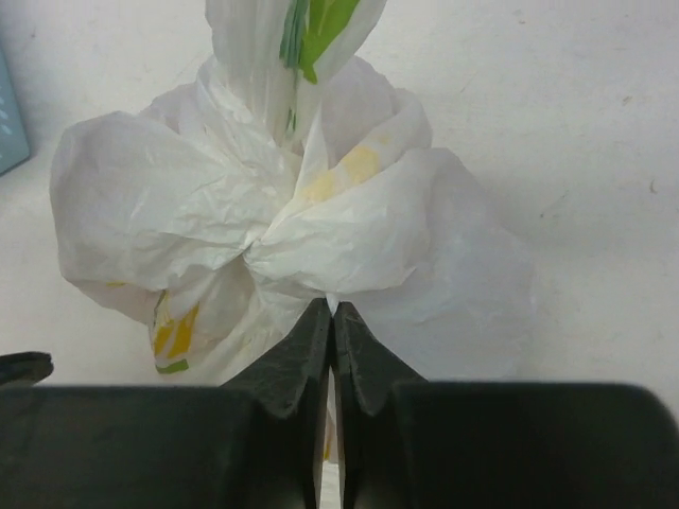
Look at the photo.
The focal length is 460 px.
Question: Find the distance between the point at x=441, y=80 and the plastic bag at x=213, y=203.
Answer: Around 0.232 metres.

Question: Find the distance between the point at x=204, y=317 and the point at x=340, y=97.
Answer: Around 0.090 metres.

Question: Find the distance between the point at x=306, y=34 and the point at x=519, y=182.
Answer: Around 0.205 metres.

